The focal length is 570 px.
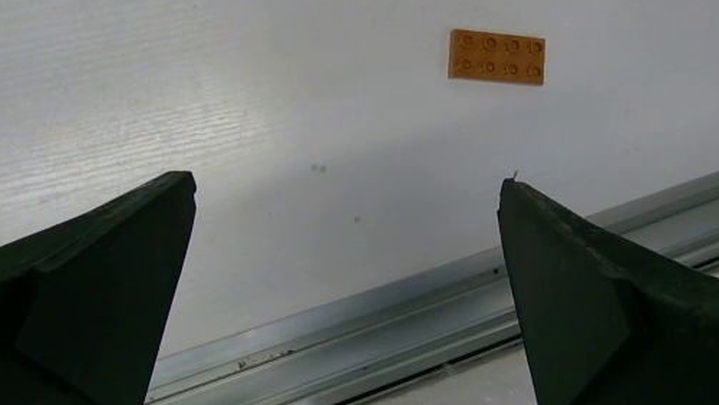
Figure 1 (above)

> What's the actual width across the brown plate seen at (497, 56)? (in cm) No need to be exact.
Roughly 3 centimeters
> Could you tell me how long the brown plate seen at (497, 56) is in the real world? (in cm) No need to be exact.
Roughly 7 centimeters
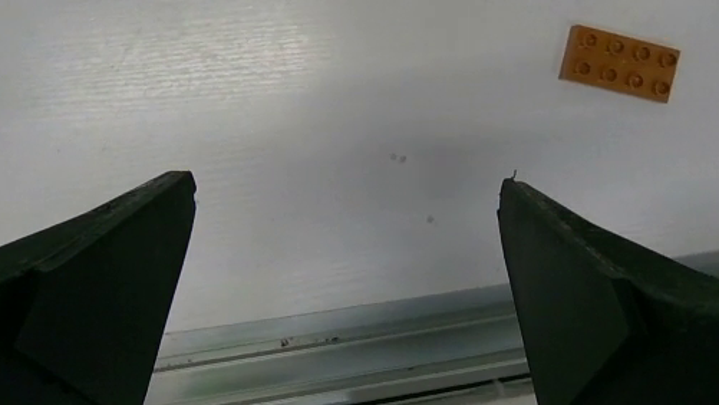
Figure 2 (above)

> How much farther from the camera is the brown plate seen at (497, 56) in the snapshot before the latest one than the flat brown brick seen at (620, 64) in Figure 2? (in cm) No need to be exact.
5 centimeters
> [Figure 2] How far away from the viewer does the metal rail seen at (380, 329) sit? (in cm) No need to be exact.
Roughly 33 centimeters
